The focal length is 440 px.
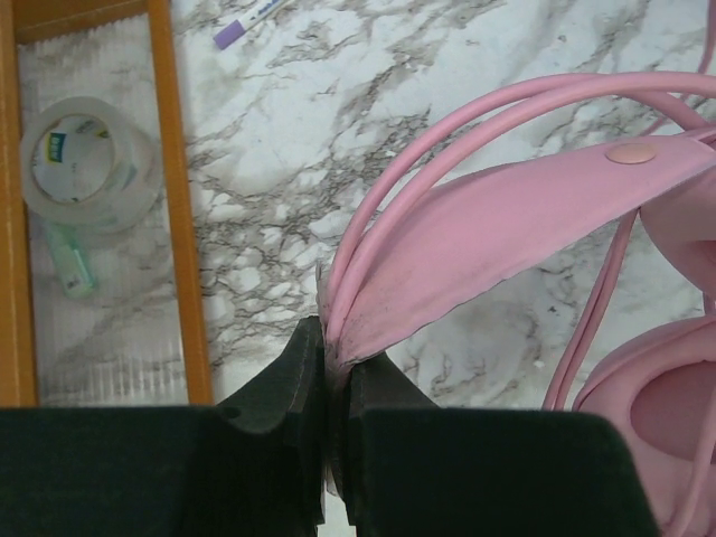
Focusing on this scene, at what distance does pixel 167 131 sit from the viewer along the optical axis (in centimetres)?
40.6

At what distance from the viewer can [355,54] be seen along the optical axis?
1.365ft

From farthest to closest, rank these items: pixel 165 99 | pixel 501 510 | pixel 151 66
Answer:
1. pixel 151 66
2. pixel 165 99
3. pixel 501 510

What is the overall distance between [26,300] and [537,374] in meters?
0.366

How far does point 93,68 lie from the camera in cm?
44.8

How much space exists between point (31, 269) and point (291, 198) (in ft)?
0.852

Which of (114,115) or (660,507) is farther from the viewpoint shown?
(114,115)

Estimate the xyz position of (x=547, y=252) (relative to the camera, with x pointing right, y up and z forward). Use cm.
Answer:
(4.2, 0.5, 9.9)

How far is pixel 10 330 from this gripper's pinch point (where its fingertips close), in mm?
220

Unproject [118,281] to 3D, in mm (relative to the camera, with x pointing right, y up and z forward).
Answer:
(-233, -7, 416)

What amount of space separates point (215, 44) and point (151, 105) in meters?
0.089

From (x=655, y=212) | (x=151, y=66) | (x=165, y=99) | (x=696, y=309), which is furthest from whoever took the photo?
(x=151, y=66)

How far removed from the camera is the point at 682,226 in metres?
0.147

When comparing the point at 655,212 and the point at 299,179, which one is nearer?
the point at 655,212

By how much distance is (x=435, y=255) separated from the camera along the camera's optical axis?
0.364 ft

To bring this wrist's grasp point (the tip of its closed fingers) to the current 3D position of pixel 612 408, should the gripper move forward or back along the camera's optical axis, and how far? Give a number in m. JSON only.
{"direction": "forward", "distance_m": 0.053}

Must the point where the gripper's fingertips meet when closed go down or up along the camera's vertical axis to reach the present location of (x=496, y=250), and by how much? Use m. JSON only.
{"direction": "up", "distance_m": 0.025}

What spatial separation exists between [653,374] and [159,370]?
0.381 m

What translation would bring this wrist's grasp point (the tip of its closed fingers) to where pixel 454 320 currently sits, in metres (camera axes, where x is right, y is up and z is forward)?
(0.086, -0.021, 0.225)

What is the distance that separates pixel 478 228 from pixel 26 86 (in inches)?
21.12

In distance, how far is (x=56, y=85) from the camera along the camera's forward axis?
1.469 ft

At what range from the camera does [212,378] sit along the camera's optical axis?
1.297 ft

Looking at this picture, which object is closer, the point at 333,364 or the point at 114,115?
the point at 333,364

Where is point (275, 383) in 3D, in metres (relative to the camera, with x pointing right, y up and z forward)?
(-0.017, -0.022, 0.089)

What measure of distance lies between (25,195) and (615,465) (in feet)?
1.529

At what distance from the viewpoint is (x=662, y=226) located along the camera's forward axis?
0.154 meters

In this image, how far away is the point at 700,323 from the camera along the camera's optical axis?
200 millimetres
